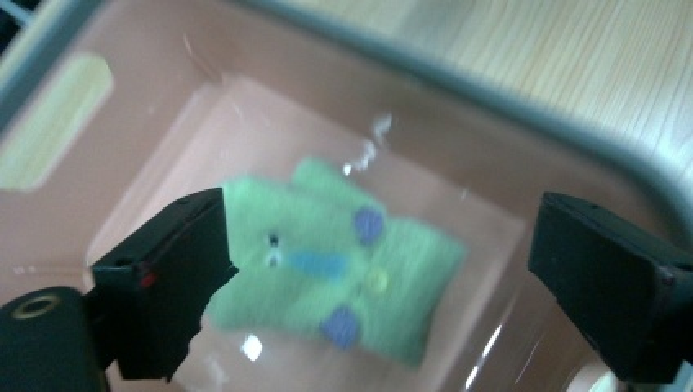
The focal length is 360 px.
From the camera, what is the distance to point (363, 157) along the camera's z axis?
208 millimetres

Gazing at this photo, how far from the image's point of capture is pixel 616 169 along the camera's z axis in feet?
0.34

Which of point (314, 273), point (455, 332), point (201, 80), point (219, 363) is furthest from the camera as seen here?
point (201, 80)

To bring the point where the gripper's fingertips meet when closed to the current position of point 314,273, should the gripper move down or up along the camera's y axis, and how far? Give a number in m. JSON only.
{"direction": "down", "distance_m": 0.026}

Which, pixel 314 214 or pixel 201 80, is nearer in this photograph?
pixel 314 214

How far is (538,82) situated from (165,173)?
23.6cm

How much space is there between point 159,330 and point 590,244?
89 mm

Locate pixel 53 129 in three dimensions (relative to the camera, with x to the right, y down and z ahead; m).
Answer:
(-0.154, -0.035, 0.184)

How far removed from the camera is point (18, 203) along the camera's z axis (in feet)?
0.61

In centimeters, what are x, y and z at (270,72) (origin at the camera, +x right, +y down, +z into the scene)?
(-4.5, -7.3, 20.8)

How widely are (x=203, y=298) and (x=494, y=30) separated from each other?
0.22 m

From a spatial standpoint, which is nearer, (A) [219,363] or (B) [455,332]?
(B) [455,332]

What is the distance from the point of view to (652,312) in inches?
2.38

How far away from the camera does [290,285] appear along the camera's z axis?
0.497 ft

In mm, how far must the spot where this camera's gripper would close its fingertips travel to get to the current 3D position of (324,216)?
45

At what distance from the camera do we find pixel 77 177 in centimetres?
20.6

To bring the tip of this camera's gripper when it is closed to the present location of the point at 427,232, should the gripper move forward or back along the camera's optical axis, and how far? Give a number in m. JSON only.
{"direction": "forward", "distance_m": 0.040}

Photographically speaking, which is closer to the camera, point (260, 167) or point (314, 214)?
point (314, 214)

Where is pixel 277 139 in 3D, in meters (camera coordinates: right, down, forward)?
(-0.044, -0.036, 0.223)

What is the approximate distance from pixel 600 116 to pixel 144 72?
0.844ft

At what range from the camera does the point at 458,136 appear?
0.476 ft

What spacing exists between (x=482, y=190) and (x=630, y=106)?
0.297 ft

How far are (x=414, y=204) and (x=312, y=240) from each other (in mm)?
68

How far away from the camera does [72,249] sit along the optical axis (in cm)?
22.0

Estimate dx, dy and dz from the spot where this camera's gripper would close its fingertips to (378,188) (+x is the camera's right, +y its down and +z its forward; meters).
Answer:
(0.008, -0.012, 0.088)

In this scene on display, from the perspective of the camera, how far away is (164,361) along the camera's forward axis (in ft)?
0.23

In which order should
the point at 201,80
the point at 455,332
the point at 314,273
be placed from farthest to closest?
the point at 201,80
the point at 455,332
the point at 314,273
